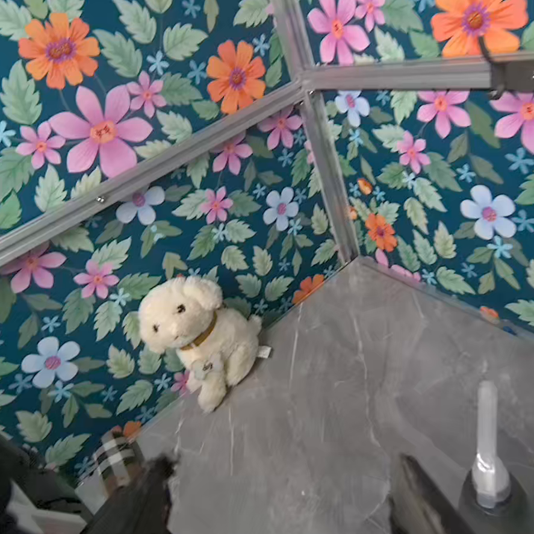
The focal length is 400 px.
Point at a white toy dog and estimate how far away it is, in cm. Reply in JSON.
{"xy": [189, 322], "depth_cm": 68.4}
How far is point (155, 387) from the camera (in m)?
0.809
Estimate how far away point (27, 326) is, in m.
0.654
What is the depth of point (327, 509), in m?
0.542
